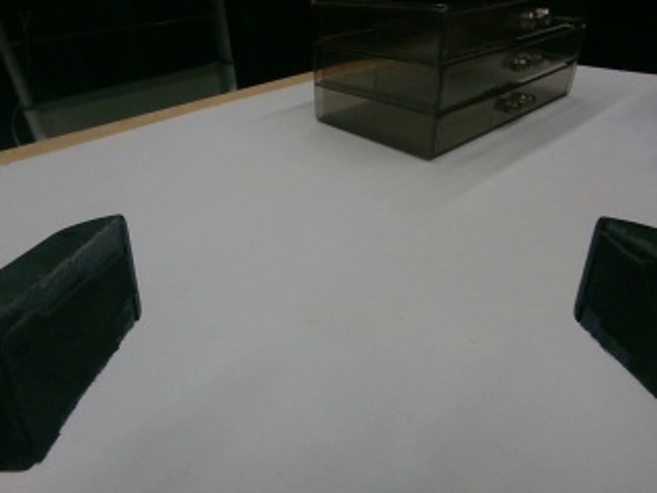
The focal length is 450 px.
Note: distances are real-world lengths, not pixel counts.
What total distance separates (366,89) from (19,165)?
0.963 feet

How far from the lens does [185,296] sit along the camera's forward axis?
0.22 meters

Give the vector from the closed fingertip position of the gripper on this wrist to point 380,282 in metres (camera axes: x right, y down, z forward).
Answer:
(0.017, 0.016, 0.114)

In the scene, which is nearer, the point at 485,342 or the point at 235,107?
the point at 485,342

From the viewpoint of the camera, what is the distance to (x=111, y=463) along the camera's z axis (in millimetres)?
149

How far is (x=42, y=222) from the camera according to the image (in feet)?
0.94

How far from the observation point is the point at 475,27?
1.030 ft

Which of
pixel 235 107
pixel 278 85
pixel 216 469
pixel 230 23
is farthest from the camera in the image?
pixel 230 23

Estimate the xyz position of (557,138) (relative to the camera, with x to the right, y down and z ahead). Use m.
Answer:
(0.192, -0.091, 0.375)

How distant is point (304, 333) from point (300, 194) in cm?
13.3

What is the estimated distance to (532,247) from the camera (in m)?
0.25

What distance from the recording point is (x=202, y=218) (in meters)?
0.28

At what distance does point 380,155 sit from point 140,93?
1672mm

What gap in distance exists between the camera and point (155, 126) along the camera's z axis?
0.43 metres

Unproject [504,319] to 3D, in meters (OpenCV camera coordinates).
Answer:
(0.079, 0.033, 0.200)

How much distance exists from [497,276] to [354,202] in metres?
0.11

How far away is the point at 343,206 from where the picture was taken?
0.29 metres

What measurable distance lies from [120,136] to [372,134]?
0.770 ft

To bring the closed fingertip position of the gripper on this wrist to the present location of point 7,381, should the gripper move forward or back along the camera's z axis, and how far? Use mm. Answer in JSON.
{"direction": "back", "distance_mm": 57}

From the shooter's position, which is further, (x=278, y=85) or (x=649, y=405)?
(x=278, y=85)

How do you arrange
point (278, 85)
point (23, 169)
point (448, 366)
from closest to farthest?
point (448, 366)
point (23, 169)
point (278, 85)

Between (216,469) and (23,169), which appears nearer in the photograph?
(216,469)

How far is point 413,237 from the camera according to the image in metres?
0.26

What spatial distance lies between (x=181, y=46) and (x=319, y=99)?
1.63 m

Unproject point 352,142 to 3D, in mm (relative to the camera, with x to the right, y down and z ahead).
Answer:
(20, -88, 380)

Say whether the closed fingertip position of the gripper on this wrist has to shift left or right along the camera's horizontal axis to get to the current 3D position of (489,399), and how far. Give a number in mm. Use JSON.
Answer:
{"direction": "right", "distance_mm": 51}

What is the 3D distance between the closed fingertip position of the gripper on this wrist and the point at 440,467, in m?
0.08
